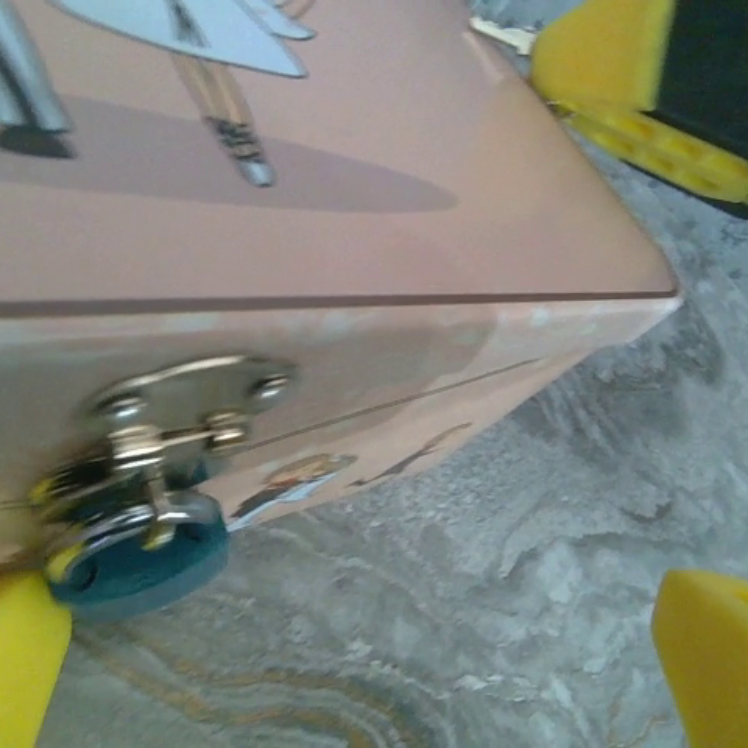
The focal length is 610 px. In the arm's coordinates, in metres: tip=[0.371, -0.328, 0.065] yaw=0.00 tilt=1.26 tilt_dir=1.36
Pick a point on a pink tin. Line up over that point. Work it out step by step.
Pink tin: pixel (314, 204)
Going straight down, the gripper lands at: (238, 680)
Error right in the picture ~ -0.033 m (measured in the arm's xy plane; from this camera angle, the point appears right of the landing spot)
Error up in the picture ~ 0.026 m
Picture right, in the arm's axes = (cos(yaw), sin(yaw)) = (cos(0.00), sin(0.00)) = (1.000, 0.000)
Picture up, in the arm's axes = (-sin(yaw), cos(yaw)) = (0.000, 1.000)
Move = error right * picture right + error up * picture up = -0.033 * (1.000, 0.000) + 0.026 * (0.000, 1.000) = (-0.033, 0.026) m
New position = tip + move = (0.371, -0.328) + (-0.033, 0.026) = (0.338, -0.302) m
Length of the move = sqrt((-0.033)**2 + 0.026**2) = 0.042 m
Lined up before moving (within 0.02 m)? 0.042 >= 0.02, so no
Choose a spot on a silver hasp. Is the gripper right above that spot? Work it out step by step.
Silver hasp: pixel (179, 409)
Going straight down, the gripper lands at: (238, 680)
Error right in the picture ~ -0.039 m
Error up in the picture ~ 0.003 m
Picture right, in the arm's axes = (cos(yaw), sin(yaw)) = (cos(0.00), sin(0.00)) = (1.000, 0.000)
Picture up, in the arm's axes = (-sin(yaw), cos(yaw)) = (0.000, 1.000)
Move = error right * picture right + error up * picture up = -0.039 * (1.000, 0.000) + 0.003 * (0.000, 1.000) = (-0.039, 0.003) m
New position = tip + move = (0.371, -0.328) + (-0.039, 0.003) = (0.332, -0.325) m
Length of the move = sqrt((-0.039)**2 + 0.003**2) = 0.039 m
Lined up (within 0.02 m)? 0.039 >= 0.02, so no
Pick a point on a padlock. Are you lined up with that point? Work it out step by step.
Padlock: pixel (148, 558)
Going straight down, the gripper lands at: (238, 680)
Error right in the picture ~ -0.033 m
Error up in the picture ~ -0.001 m
Picture right, in the arm's axes = (cos(yaw), sin(yaw)) = (cos(0.00), sin(0.00)) = (1.000, 0.000)
Picture up, in the arm's axes = (-sin(yaw), cos(yaw)) = (0.000, 1.000)
Move = error right * picture right + error up * picture up = -0.033 * (1.000, 0.000) + (-0.001) * (0.000, 1.000) = (-0.033, -0.001) m
New position = tip + move = (0.371, -0.328) + (-0.033, -0.001) = (0.338, -0.329) m
Length of the move = sqrt((-0.033)**2 + (-0.001)**2) = 0.033 m
Lined up (within 0.02 m)? 0.033 >= 0.02, so no
